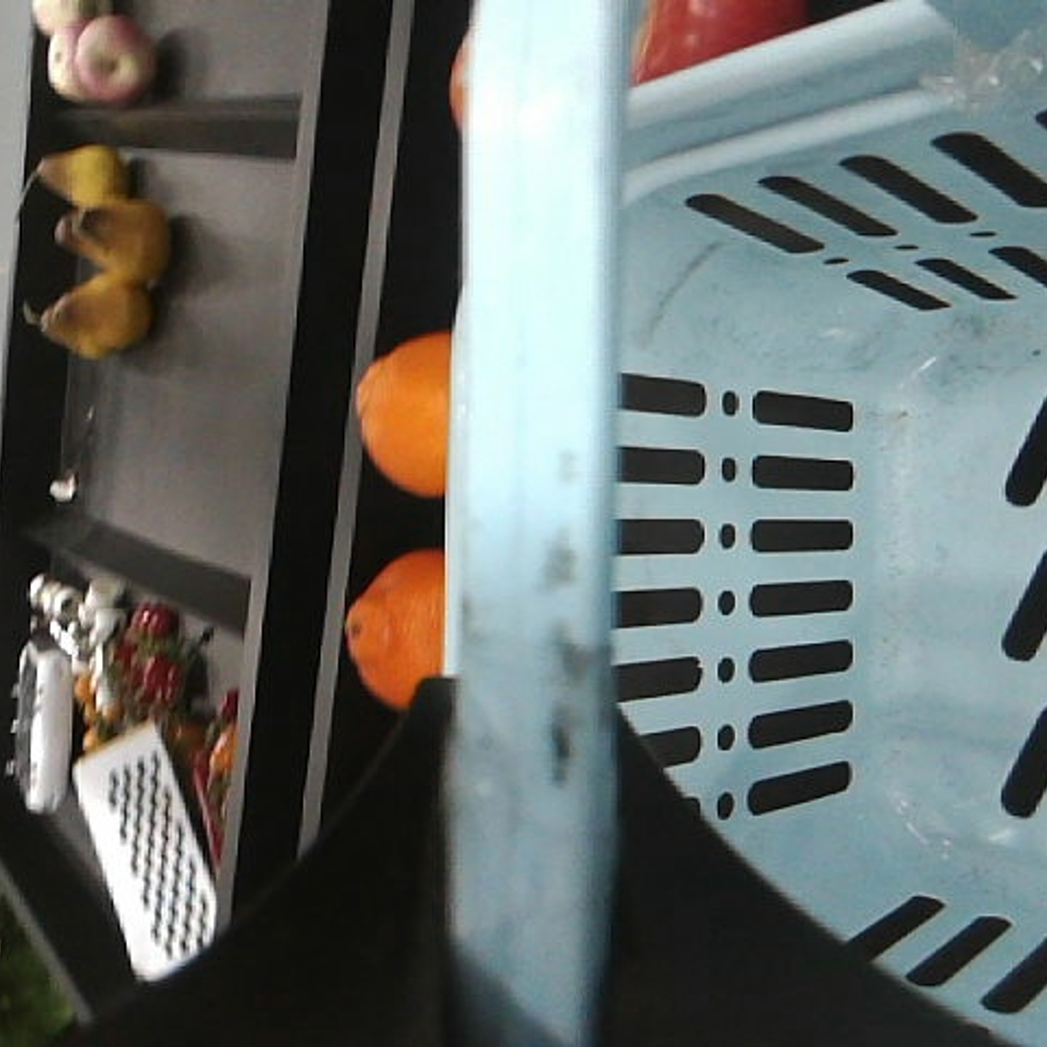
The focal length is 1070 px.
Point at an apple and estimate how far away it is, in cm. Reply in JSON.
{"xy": [114, 55], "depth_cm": 104.2}
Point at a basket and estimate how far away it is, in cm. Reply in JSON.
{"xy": [919, 496], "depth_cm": 31.6}
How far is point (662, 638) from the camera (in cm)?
29.7
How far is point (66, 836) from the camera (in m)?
1.212
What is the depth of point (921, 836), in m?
0.308
